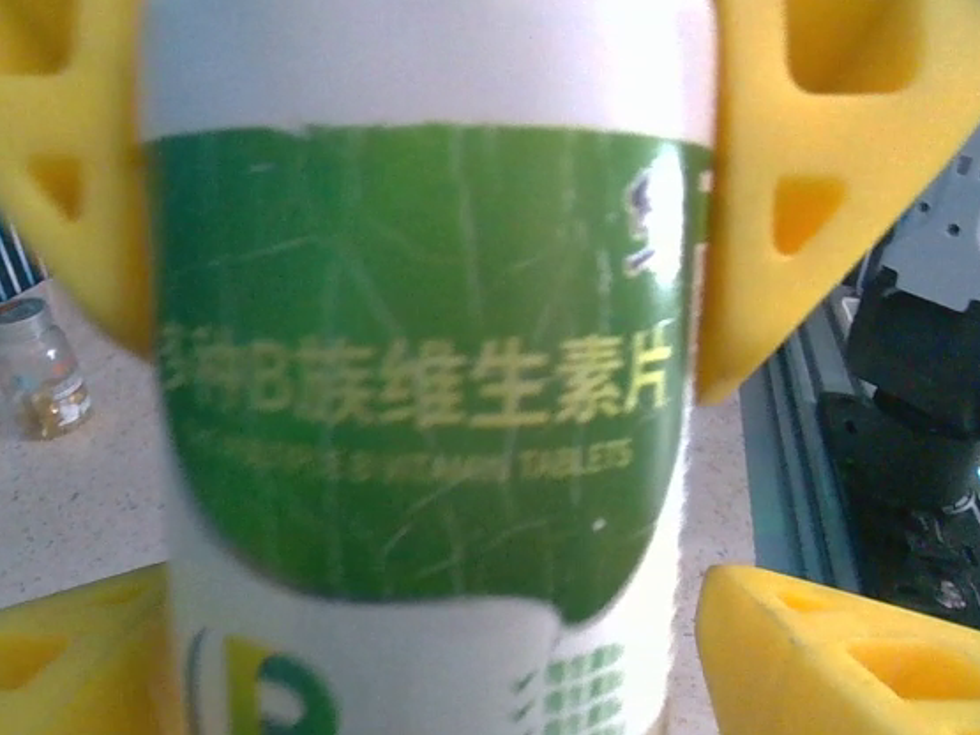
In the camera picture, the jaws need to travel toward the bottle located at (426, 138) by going up.
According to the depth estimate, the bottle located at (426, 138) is 4 centimetres from the camera.
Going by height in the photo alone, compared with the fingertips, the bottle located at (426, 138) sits higher.
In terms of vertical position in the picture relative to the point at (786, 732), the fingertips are further up.
